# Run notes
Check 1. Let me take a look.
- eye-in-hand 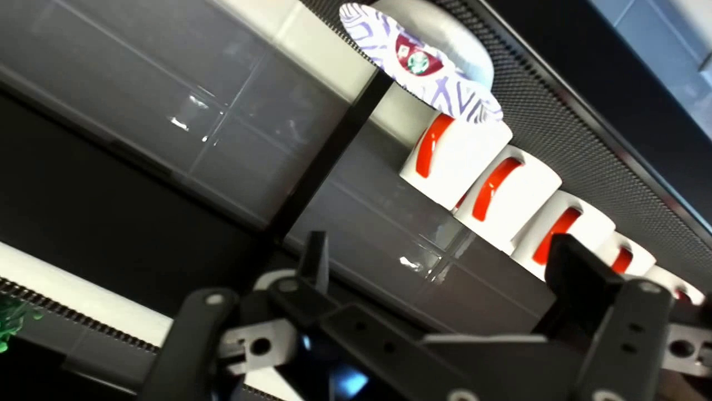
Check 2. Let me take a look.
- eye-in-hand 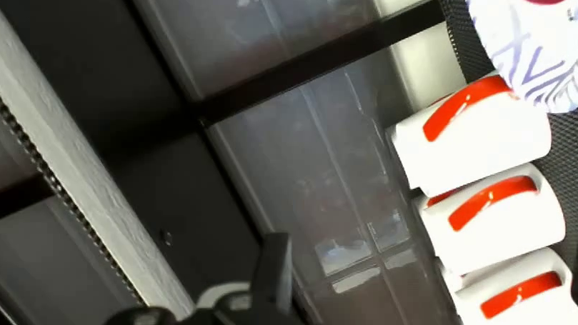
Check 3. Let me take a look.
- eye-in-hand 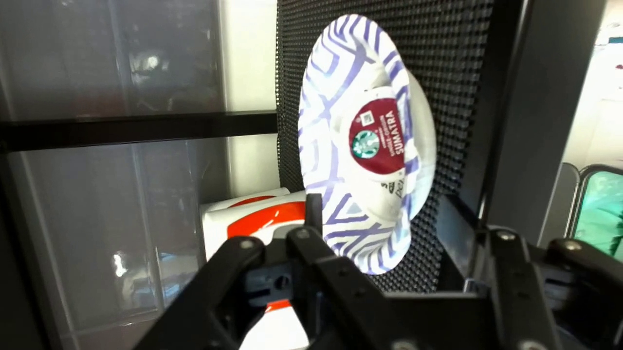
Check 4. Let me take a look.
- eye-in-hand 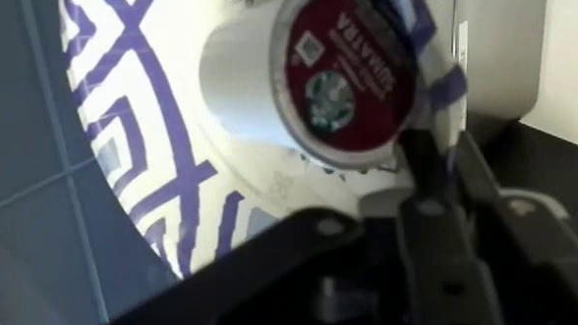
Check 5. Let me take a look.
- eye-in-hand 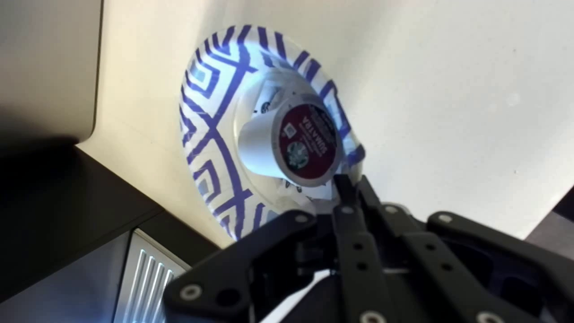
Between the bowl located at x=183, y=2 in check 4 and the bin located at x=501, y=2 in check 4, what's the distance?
47.8 cm.

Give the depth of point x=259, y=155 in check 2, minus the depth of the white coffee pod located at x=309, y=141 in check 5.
41.9 cm.

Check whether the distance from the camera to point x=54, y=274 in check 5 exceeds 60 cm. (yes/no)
No.

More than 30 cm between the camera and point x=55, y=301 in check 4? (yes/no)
Yes.

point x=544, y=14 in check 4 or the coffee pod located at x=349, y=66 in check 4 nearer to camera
The coffee pod located at x=349, y=66 in check 4.

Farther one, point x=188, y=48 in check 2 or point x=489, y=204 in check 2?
Point x=188, y=48 in check 2.

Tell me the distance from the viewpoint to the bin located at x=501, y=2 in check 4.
63.2 cm.

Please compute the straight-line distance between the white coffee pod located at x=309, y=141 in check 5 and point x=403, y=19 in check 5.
9.3 cm.

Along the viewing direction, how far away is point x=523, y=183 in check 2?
44.7 cm.

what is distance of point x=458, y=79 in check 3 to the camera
17.1 cm.

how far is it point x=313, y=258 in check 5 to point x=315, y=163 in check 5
6.7 cm.

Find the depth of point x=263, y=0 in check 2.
54.1 cm.

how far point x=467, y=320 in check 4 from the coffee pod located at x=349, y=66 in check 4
9.6 cm.

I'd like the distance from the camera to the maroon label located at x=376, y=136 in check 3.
18.1 cm.

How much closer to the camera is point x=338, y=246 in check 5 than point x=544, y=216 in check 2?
35.7 cm.

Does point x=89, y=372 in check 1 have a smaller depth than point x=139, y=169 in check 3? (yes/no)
No.

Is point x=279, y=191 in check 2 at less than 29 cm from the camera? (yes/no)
No.

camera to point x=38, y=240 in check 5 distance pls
24.2 cm.

